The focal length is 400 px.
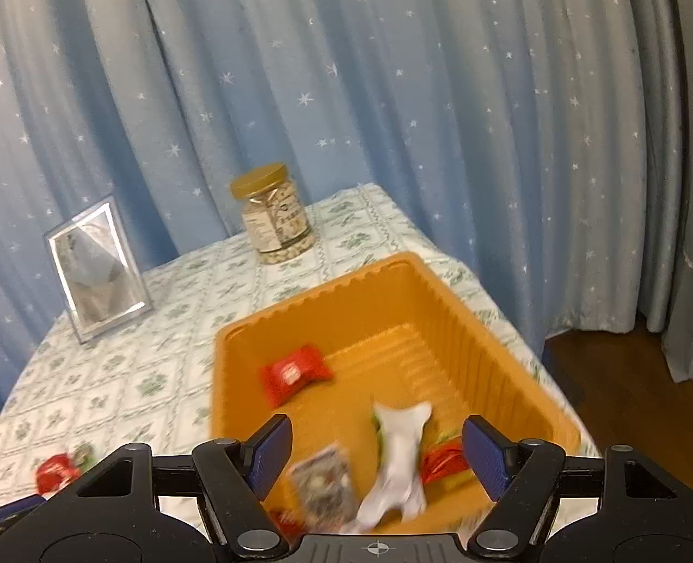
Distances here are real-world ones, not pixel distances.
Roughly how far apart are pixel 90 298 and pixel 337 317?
1.638ft

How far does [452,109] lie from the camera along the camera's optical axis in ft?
2.876

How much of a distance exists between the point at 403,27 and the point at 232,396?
0.832 m

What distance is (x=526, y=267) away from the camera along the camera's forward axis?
3.251 ft

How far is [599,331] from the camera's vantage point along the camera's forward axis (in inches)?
49.58

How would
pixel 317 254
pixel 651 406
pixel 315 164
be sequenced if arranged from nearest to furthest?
1. pixel 317 254
2. pixel 315 164
3. pixel 651 406

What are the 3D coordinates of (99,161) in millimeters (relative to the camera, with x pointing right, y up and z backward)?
(-569, 288, -791)

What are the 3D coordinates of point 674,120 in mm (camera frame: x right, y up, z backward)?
(859, 470, -773)

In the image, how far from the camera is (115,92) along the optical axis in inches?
26.56

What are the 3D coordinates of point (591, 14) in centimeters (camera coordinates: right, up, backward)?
(60.5, 71.9, -75.1)

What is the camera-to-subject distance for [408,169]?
3.113 ft

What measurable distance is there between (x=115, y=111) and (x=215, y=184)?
1.065 feet

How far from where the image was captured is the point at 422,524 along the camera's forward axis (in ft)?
0.567

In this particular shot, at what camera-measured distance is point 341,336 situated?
0.407 meters

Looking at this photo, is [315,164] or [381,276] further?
[315,164]

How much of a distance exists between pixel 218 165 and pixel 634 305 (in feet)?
4.311

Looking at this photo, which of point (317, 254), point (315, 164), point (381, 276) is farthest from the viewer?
point (315, 164)

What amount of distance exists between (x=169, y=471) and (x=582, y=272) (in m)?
1.350

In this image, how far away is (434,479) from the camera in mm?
242

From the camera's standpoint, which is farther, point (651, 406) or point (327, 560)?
point (651, 406)

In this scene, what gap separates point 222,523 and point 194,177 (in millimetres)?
850

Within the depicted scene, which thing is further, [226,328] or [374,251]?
[374,251]

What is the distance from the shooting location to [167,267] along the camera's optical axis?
833mm
